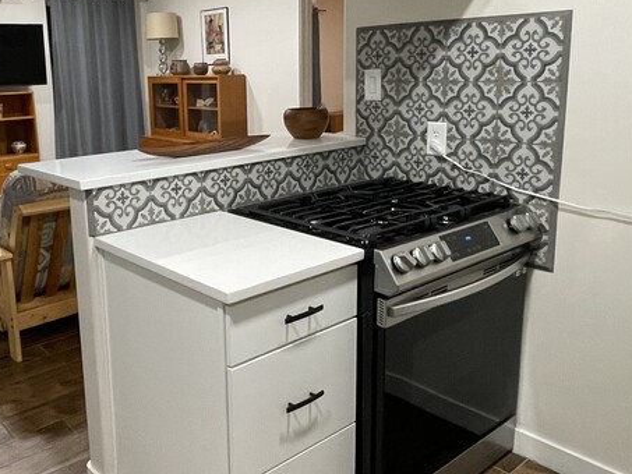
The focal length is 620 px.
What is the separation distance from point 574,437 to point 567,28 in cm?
132

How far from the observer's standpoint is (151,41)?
6.42 m

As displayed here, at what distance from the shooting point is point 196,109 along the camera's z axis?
5.70 m

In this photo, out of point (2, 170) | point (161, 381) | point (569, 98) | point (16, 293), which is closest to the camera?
point (161, 381)

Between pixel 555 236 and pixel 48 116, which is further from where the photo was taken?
pixel 48 116

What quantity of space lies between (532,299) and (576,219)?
32 cm

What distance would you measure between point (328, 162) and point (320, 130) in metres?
0.14

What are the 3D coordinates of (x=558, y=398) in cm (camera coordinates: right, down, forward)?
(79, 53, 224)

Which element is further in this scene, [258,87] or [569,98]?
[258,87]

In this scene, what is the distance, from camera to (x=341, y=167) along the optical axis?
2474mm

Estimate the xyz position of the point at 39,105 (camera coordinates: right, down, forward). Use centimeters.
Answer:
(-272, -129, 576)

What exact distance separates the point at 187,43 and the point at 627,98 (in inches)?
196

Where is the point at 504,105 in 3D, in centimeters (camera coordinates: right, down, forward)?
(61, -44, 213)

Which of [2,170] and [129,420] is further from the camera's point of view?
[2,170]

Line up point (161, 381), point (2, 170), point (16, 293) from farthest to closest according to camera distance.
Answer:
point (2, 170) → point (16, 293) → point (161, 381)

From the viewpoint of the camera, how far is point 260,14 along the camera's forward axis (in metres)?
5.24

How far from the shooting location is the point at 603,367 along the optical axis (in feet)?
6.96

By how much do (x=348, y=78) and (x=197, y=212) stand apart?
96cm

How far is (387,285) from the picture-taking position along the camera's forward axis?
165 cm

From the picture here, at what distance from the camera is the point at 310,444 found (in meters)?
1.69

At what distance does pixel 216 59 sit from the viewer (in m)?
5.73

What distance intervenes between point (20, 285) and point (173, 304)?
170 centimetres

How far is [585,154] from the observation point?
2.01m
